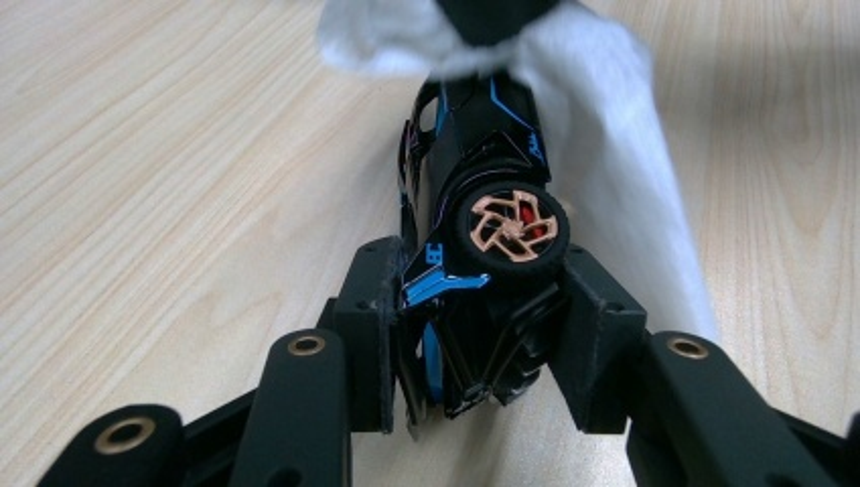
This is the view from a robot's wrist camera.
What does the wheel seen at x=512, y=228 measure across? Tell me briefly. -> Just about 1.8 cm.
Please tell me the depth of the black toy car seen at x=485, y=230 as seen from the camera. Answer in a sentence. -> The black toy car seen at x=485, y=230 sits about 7.3 cm away.
